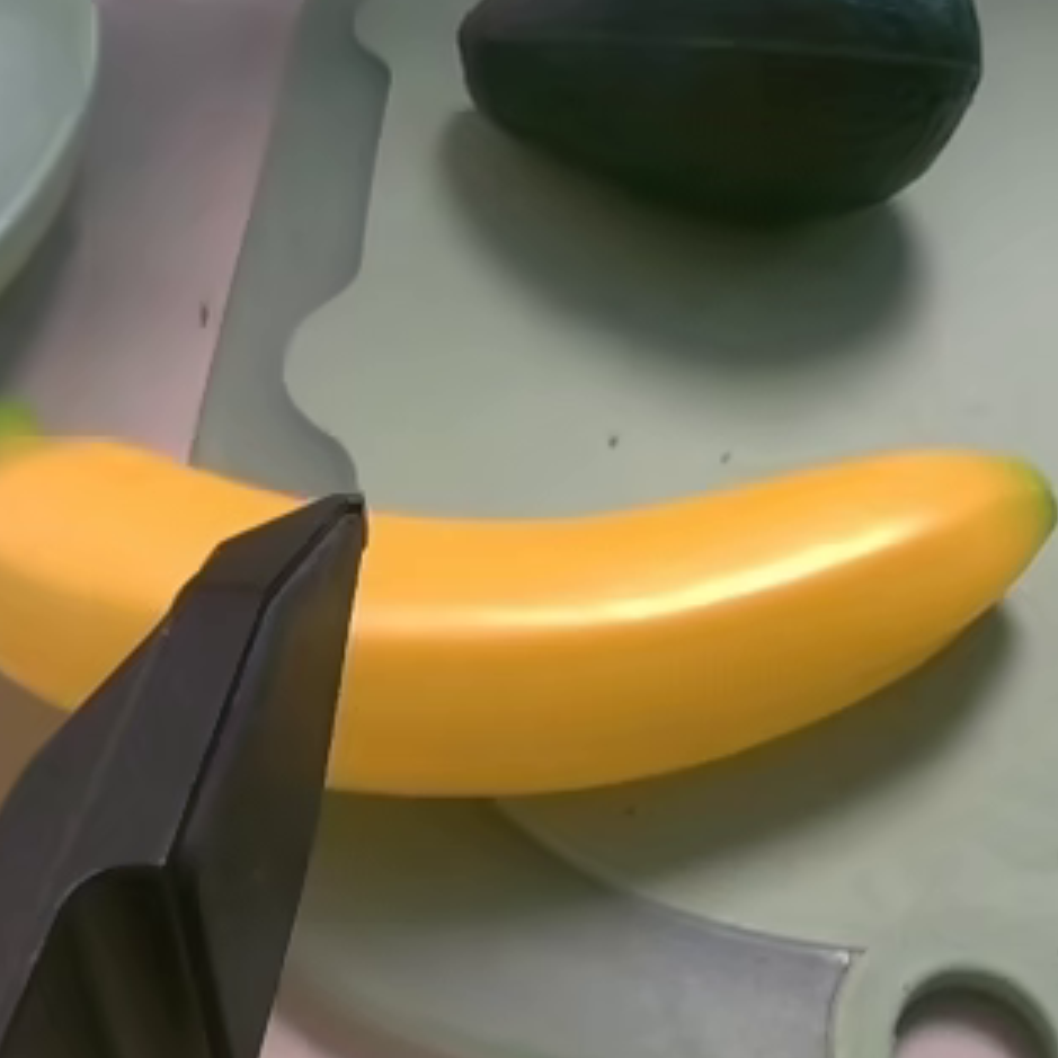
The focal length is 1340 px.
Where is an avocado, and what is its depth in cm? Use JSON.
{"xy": [748, 49], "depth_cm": 20.1}
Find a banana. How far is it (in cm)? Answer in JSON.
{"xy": [532, 657], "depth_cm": 15.1}
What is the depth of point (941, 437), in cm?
21.1
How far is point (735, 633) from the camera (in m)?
0.156
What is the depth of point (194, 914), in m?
0.080
